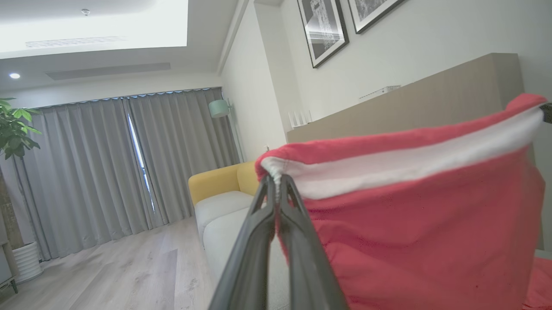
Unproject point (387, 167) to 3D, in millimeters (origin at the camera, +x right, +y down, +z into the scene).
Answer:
(68, 2, 128)

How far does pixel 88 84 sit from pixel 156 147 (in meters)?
1.249

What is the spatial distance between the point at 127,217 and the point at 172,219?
62.4 centimetres

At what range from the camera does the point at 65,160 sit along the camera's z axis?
2778mm

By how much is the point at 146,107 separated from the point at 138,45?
1.017 m

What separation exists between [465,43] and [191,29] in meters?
2.667

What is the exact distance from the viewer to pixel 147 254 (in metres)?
2.084

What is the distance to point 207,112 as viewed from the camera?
360.1 cm

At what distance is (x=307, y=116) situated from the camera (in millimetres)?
2027

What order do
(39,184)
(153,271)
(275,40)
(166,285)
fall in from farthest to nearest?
(39,184)
(275,40)
(153,271)
(166,285)

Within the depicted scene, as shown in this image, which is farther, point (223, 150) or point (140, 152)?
point (223, 150)

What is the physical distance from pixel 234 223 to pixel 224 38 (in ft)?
8.454

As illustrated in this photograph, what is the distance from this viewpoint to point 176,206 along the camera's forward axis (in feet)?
10.855

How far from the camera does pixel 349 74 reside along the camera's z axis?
1521mm

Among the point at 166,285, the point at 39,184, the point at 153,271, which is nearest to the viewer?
the point at 166,285

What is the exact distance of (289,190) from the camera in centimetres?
9.2

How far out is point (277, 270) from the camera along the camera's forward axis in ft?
2.183

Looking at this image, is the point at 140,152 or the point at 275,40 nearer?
the point at 275,40

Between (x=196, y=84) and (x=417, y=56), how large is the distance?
3268 mm

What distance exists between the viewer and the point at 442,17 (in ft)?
3.113

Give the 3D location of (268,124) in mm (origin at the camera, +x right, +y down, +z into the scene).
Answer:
(-78, -440, 2290)

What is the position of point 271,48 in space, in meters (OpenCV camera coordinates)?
(-0.044, -1.119, 2.002)

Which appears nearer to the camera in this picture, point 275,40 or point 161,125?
point 275,40
